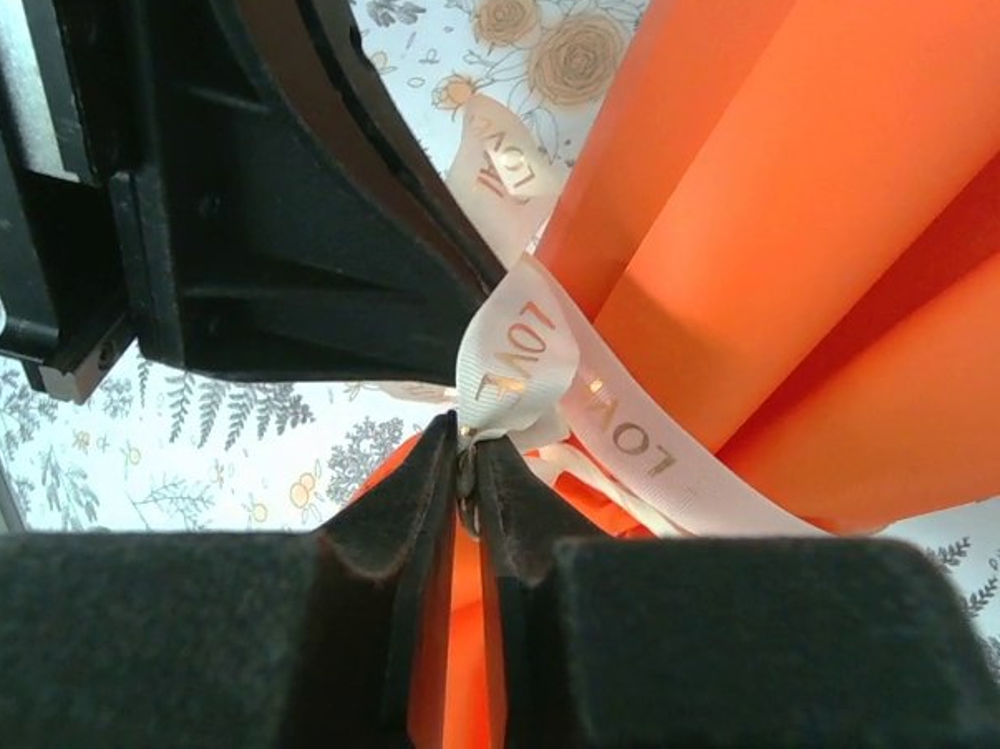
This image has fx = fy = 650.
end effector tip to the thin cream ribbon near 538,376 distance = 1.0 inches
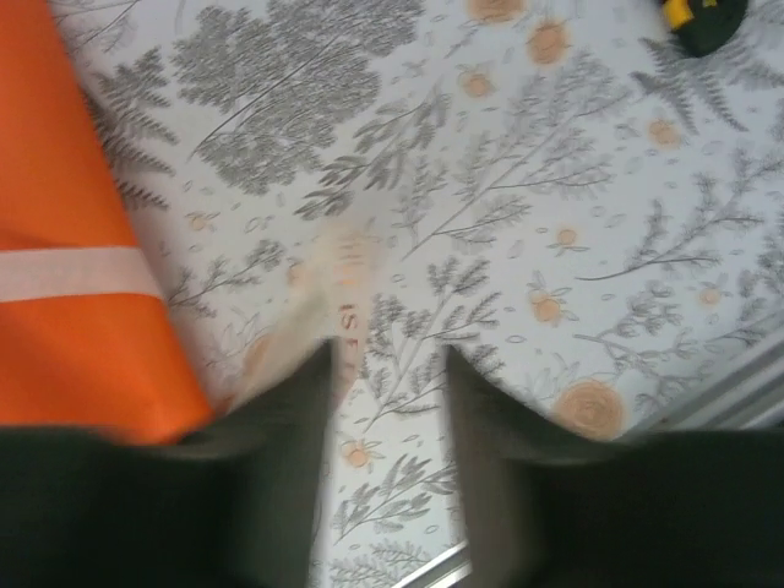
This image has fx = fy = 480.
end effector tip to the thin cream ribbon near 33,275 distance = 7.8 inches
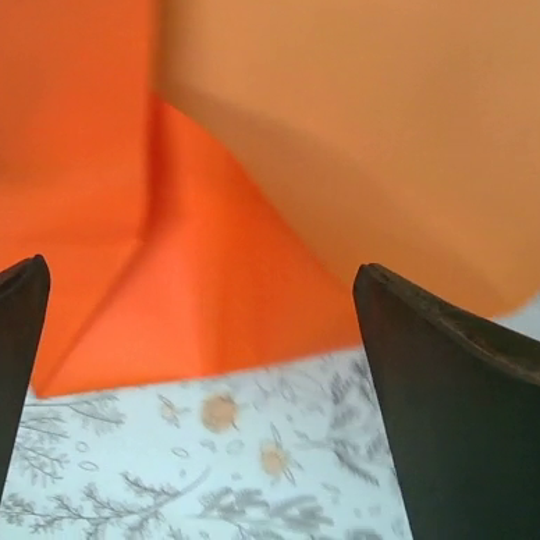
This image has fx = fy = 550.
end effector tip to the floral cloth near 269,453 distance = 7.6 inches
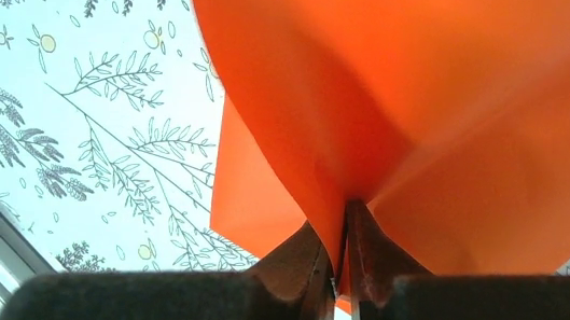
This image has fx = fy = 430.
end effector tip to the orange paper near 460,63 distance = 2.5 inches
